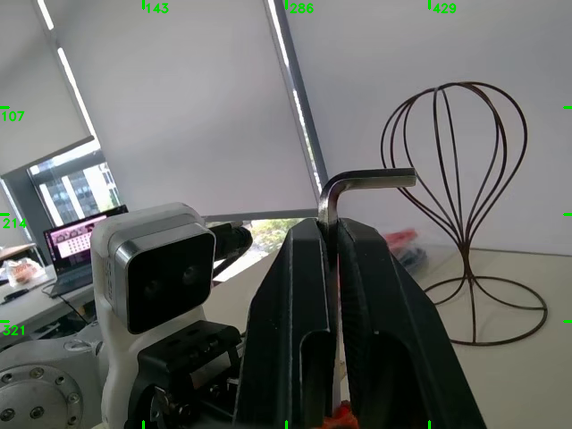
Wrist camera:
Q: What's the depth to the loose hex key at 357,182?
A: 0.101 metres
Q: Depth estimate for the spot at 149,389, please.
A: 0.150 metres
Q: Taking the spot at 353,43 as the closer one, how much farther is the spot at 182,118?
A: 0.458 metres
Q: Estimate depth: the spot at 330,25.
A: 0.700 metres
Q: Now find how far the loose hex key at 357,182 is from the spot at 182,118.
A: 1.130 metres
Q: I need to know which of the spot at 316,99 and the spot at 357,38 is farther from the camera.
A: The spot at 316,99
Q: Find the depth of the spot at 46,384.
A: 0.188 metres
